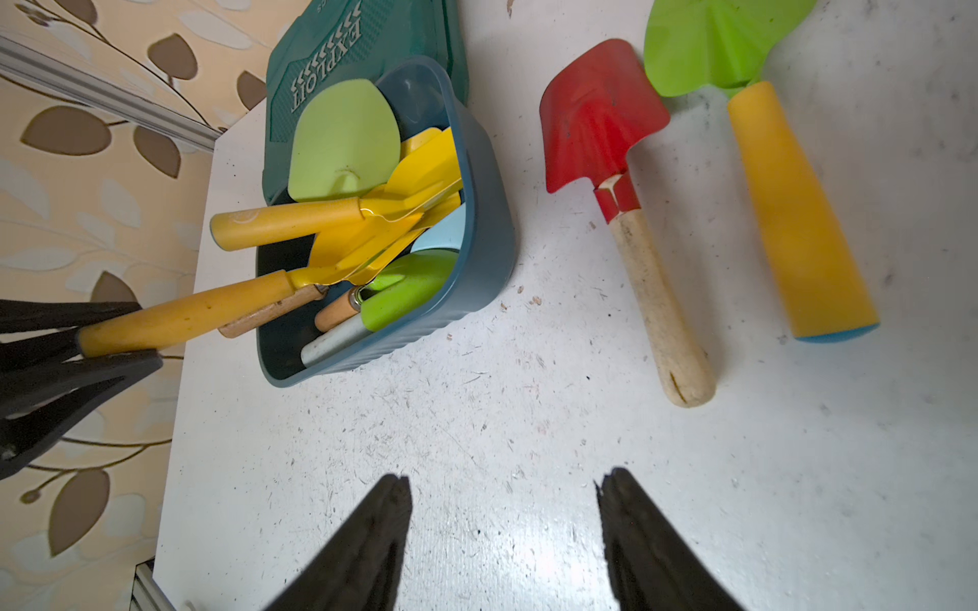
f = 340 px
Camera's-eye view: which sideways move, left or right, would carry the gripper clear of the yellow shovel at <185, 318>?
right
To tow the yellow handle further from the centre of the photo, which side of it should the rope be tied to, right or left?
right
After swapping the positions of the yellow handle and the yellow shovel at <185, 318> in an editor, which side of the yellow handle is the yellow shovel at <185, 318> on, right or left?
right
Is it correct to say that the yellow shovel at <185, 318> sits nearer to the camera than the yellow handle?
no
